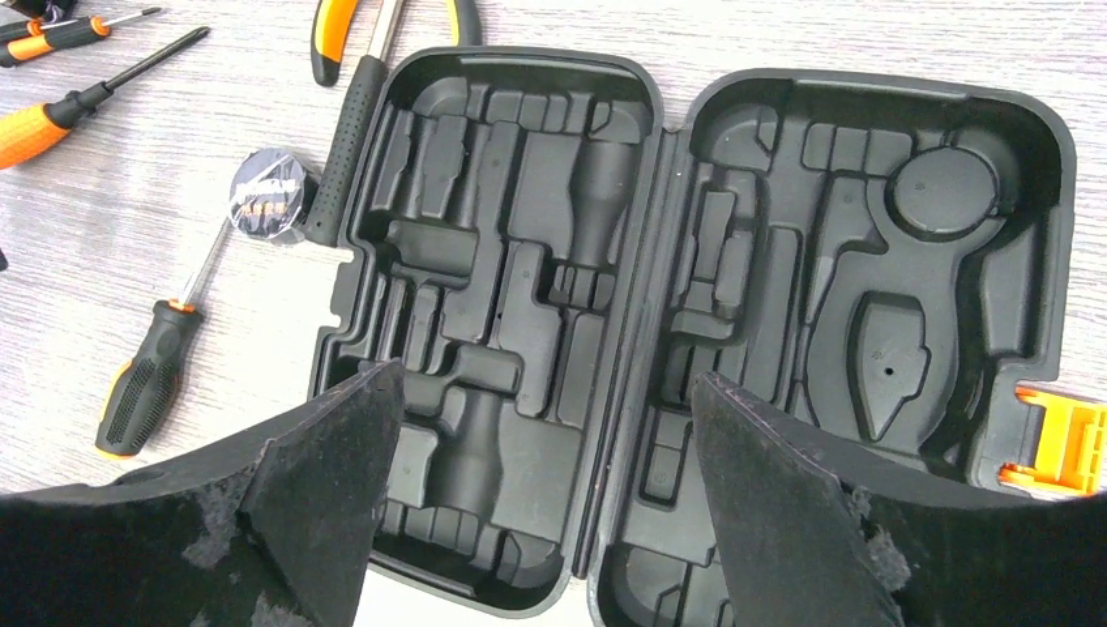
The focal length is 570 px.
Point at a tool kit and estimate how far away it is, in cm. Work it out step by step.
Location: (808, 247)
Opposite edges: (341, 318), (1055, 374)
Size in the image = sqrt((1055 - 341)^2 + (374 - 318)^2) = 716 px
Real size ≈ 29.3 cm
Depth = focal length * real size / size in the image = 570 * 29.3 / 716 = 23.3 cm
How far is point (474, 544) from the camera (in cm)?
27.9
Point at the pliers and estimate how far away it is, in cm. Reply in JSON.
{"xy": [328, 64], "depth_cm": 32.1}
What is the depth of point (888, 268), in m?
0.234
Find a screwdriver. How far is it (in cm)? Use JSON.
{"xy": [35, 127], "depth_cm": 36.8}
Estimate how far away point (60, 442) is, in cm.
36.8
